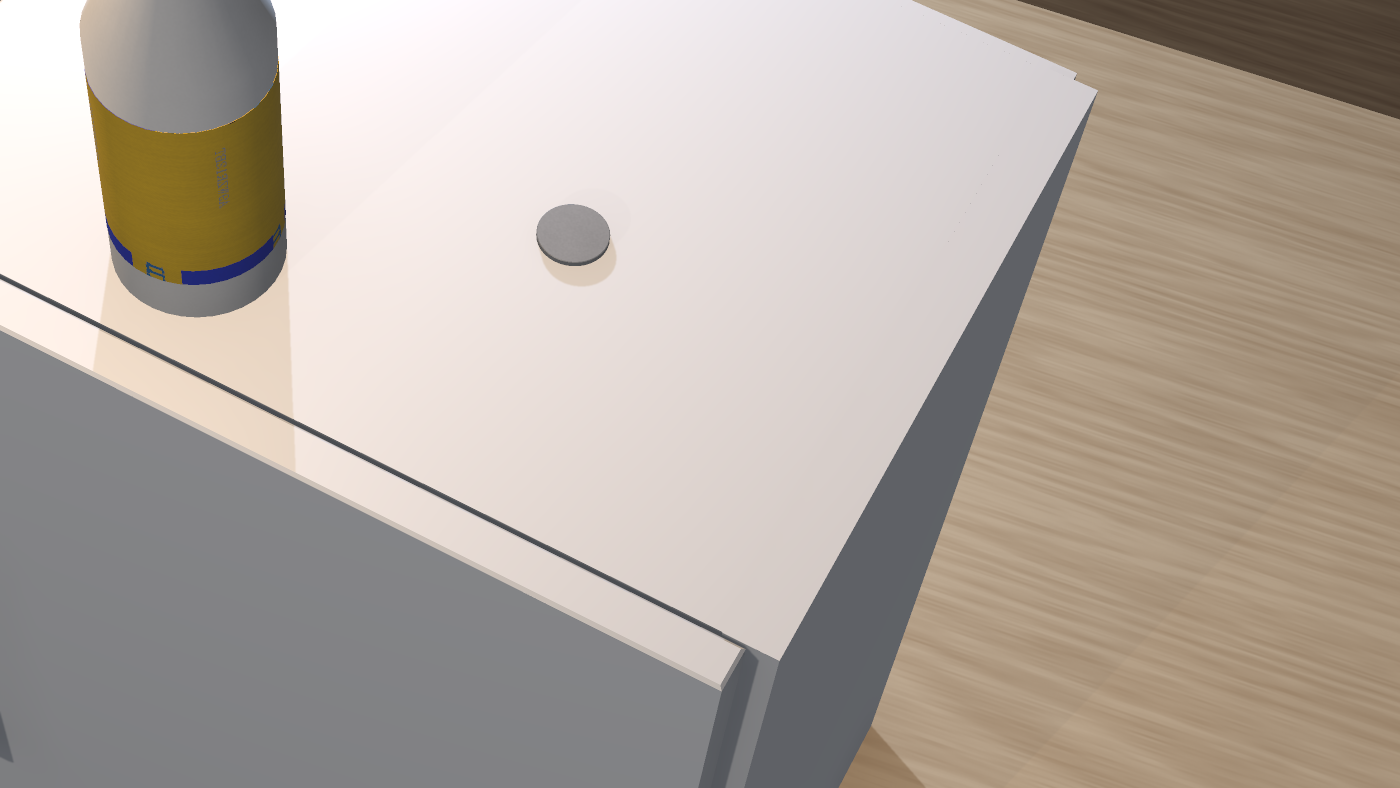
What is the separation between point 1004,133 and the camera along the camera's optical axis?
2.495 feet

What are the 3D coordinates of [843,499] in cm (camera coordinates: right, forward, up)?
(3.8, 68.1, -2.8)

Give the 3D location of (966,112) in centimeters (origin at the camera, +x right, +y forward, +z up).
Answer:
(8.0, 76.3, 8.5)

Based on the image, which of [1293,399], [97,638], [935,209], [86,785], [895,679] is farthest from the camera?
[1293,399]

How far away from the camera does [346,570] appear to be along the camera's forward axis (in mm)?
695

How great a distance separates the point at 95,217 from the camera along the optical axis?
0.71 meters

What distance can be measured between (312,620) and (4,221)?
141 mm

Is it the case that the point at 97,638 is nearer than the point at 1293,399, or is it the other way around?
the point at 97,638

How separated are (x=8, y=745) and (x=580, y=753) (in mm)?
312

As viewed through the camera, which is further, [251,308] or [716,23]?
[716,23]

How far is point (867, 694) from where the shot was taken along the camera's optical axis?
39.96 inches

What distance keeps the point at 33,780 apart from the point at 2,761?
0.01 m

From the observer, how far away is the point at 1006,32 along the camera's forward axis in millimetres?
1370

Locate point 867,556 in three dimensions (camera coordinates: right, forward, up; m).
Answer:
(0.049, 0.750, -0.048)

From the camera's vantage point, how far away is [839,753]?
40.01 inches

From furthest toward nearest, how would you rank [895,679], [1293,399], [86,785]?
[1293,399]
[895,679]
[86,785]

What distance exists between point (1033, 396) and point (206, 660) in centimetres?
55.5

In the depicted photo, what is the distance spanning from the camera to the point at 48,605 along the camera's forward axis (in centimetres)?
81.3

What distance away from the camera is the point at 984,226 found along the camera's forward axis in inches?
29.09

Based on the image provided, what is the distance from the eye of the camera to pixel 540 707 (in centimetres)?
70.2

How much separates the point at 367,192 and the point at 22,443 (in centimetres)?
12.4

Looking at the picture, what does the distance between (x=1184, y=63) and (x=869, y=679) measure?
0.52 meters
